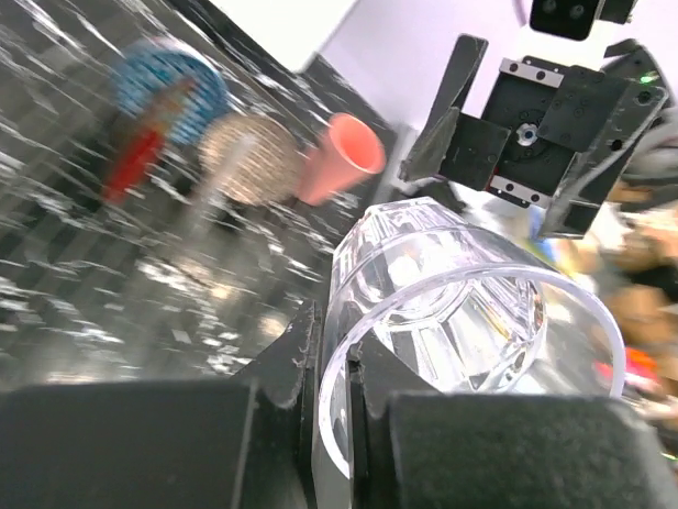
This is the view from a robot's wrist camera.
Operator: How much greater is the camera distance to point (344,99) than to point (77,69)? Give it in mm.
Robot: 326
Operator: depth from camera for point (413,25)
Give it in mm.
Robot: 796
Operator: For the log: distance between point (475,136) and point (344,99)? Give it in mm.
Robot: 554
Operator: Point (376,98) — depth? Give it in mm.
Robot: 900
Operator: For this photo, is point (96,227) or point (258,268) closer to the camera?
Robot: point (96,227)
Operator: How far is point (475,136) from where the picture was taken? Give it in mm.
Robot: 320
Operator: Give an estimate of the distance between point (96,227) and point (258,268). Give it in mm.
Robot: 193
